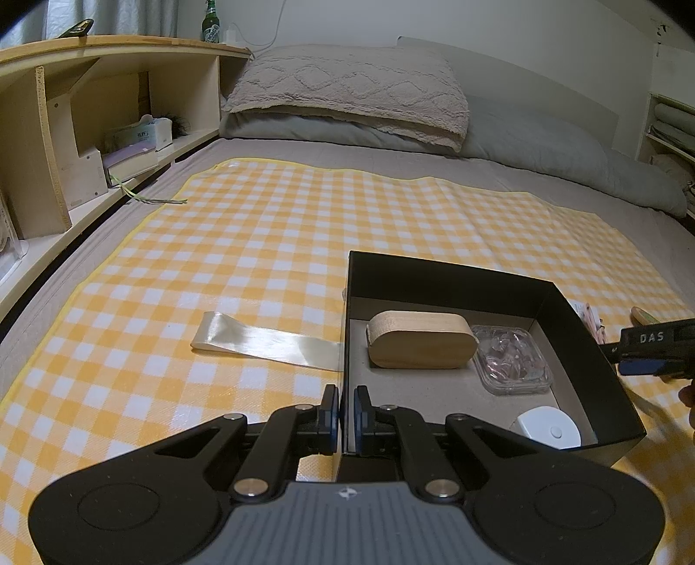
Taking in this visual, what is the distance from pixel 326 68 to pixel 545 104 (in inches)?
36.92

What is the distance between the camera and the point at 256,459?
69mm

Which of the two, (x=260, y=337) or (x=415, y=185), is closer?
(x=260, y=337)

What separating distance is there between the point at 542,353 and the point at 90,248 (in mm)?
522

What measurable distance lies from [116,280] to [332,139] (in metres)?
0.726

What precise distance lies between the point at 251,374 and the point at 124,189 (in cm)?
43.4

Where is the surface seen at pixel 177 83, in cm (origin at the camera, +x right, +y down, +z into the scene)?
(-49.6, -68.7, 67.2)

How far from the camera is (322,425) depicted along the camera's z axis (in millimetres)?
97

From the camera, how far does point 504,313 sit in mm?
275

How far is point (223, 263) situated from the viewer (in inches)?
12.57

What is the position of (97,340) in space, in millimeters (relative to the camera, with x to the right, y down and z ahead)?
(-206, 19, 211)

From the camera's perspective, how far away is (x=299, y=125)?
30.38 inches

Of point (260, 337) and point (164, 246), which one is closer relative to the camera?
point (260, 337)

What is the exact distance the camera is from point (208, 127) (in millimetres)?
778

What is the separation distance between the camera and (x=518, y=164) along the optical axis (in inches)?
33.83

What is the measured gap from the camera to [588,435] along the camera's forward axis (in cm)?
17.8

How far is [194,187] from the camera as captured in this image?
0.473 metres

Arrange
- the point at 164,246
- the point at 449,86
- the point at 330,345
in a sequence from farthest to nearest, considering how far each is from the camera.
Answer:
1. the point at 449,86
2. the point at 164,246
3. the point at 330,345

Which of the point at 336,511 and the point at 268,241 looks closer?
the point at 336,511

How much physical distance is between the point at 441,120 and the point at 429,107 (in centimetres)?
5.0

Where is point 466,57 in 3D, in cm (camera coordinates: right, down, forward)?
(45.3, -97.7, 86.3)

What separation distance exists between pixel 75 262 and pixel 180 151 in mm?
451

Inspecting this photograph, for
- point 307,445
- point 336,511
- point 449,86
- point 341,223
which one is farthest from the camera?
point 449,86
